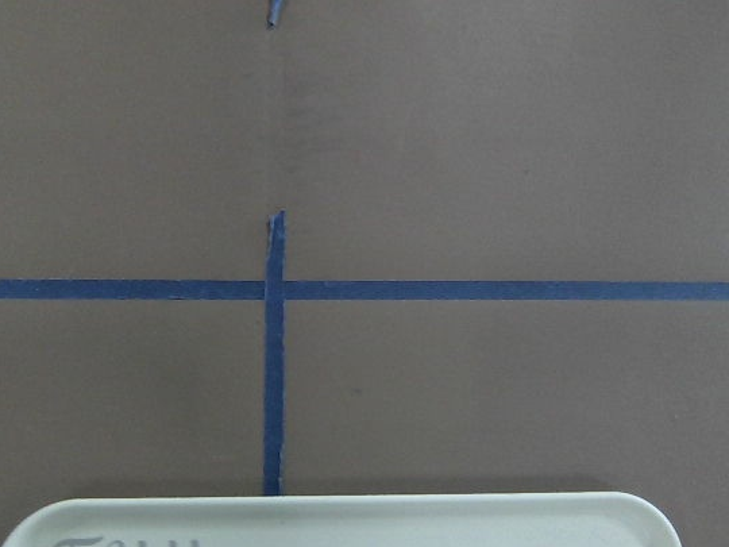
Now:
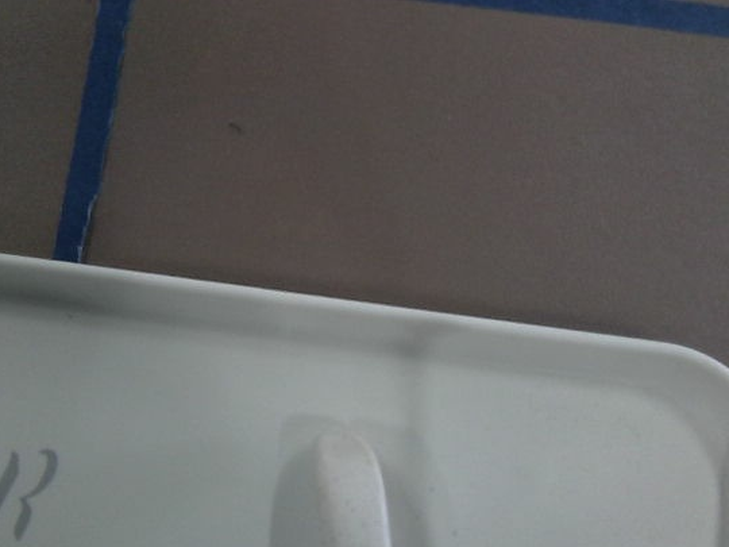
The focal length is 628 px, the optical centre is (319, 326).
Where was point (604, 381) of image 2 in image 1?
[580, 515]
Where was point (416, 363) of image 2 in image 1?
[480, 521]
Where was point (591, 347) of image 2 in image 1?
[572, 500]
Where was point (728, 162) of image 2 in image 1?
[628, 376]
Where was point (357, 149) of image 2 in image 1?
[426, 395]
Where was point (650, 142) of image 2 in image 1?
[585, 370]
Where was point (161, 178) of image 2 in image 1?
[317, 428]
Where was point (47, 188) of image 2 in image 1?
[251, 443]
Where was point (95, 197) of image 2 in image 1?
[280, 445]
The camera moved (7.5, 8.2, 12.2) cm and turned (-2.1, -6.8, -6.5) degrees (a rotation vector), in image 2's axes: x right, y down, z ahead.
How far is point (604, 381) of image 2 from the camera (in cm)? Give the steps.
In image 1: (580, 515)
Lens distortion: small
Corrected for the turn = (580, 515) rotated by (2.1, 6.8, 6.5) degrees = (645, 534)
Disparity in y = 534 - 381 = 153 px
Pixels from centre = 534 - 326 = 208 px
Depth = (focal length × move down - pixels from centre × move ahead) / disparity = (628 × 8.2 - 208 × 12.2) / 153 = (5149.6 - 2537.6) / 153 = 2612 / 153 = 17.1 cm
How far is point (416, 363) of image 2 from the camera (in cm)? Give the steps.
In image 1: (480, 521)
Lens distortion: small
Corrected for the turn = (480, 521) rotated by (2.1, 6.8, 6.5) degrees = (537, 524)
Disparity in y = 524 - 363 = 161 px
Pixels from centre = 524 - 326 = 198 px
Depth = (focal length × move down - pixels from centre × move ahead) / disparity = (628 × 8.2 - 198 × 12.2) / 161 = (5149.6 - 2415.6) / 161 = 2734 / 161 = 17.0 cm
